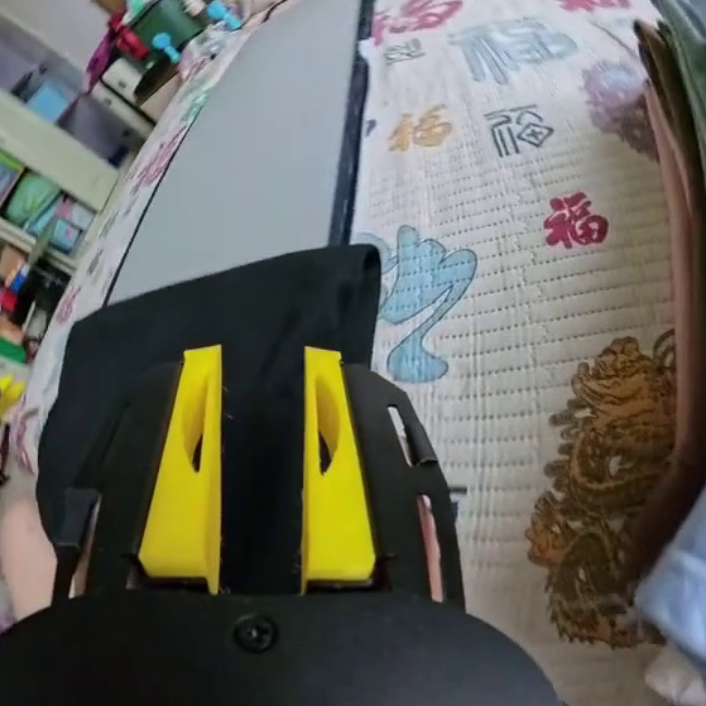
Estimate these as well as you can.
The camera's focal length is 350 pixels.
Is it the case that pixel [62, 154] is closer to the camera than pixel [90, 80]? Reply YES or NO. NO
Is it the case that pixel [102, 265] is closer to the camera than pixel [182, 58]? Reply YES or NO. YES
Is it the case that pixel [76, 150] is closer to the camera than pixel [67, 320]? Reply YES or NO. NO
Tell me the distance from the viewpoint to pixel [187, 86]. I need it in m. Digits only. 1.40
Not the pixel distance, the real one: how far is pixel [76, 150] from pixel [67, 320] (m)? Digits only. 3.02
